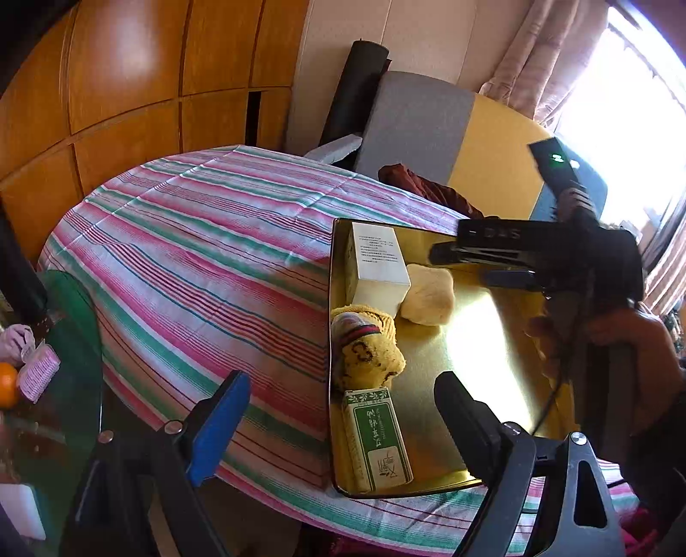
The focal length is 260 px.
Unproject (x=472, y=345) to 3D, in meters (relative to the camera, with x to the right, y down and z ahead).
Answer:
(0.146, 0.050, 0.264)

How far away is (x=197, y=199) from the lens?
38.3 centimetres

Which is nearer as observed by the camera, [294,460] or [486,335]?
[294,460]

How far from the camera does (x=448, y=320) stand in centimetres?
25.9

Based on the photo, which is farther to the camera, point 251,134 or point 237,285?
point 251,134

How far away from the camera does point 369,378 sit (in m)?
0.178

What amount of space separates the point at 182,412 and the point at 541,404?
0.360m

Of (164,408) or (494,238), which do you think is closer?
(494,238)

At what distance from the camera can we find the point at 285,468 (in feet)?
0.519

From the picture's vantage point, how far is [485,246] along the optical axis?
14.5 centimetres

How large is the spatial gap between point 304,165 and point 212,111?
552 millimetres

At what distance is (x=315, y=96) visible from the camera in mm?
1065

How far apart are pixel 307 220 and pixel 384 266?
0.182 m

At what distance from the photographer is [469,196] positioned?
2.945 ft

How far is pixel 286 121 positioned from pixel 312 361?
1410mm

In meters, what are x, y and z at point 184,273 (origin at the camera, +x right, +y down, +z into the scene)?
(-0.181, -0.031, 0.266)

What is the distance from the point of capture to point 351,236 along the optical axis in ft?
0.912
